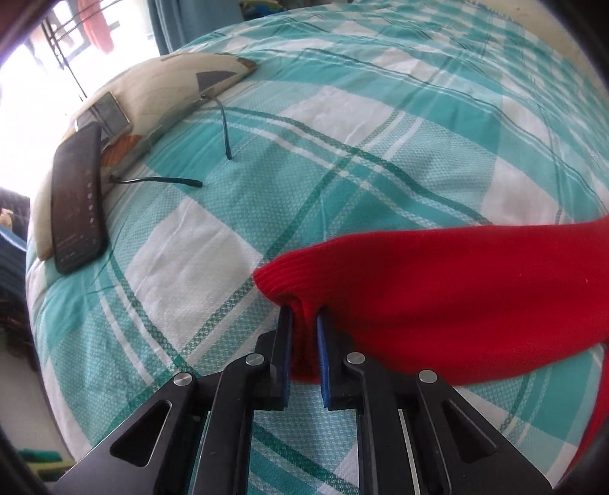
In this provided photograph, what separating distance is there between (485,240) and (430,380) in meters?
0.09

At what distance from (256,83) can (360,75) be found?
0.13 meters

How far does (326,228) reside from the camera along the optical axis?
13.0 centimetres

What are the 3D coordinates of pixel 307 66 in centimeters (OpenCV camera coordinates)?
(0.8, -24.1, 23.3)

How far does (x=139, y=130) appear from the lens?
7.60 inches

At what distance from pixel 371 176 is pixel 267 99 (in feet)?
0.48

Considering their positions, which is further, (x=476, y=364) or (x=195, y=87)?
(x=195, y=87)

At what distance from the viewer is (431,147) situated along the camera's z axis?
0.480 feet

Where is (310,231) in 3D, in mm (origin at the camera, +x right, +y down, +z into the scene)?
(5, -12, 130)

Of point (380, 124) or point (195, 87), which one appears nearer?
point (380, 124)

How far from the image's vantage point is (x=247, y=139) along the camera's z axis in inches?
6.74

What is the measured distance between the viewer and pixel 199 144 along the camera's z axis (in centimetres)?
18.3

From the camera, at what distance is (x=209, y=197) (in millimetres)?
150

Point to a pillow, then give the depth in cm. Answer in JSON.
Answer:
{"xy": [160, 88], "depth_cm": 20.0}

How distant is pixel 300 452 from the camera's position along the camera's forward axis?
0.262 feet

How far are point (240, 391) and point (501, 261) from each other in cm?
14.8

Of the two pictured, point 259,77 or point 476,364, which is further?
point 259,77

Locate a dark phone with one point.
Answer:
(76, 202)

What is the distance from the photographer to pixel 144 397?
0.292 ft
